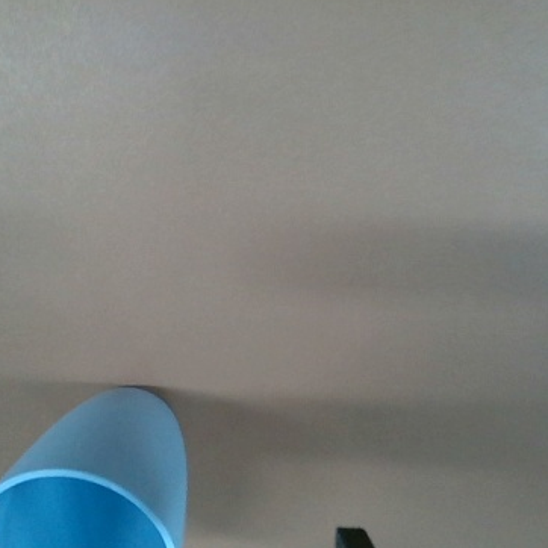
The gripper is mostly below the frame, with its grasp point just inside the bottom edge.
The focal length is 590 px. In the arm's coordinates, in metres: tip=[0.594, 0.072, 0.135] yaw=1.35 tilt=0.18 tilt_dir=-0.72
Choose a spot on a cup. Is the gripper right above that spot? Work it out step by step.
Cup: pixel (87, 513)
Going straight down, the gripper lands at: (205, 372)
Offset right in the picture ≈ -0.053 m
Offset up in the picture ≈ -0.055 m
Picture right, in the arm's axes = (cos(yaw), sin(yaw)) = (cos(1.35), sin(1.35)) = (0.219, 0.976)
Picture up, in the arm's axes = (-sin(yaw), cos(yaw)) = (-0.976, 0.219)
Move = offset right × picture right + offset up × picture up = -0.053 × (0.219, 0.976) + (-0.055) × (-0.976, 0.219) = (0.042, -0.064) m
New position = tip + move = (0.594, 0.072) + (0.042, -0.064) = (0.636, 0.008) m
Distance to move = √(0.042² + (-0.064)²) = 0.077 m
Lined up (within 0.02 m)? 0.077 ≥ 0.02, so no
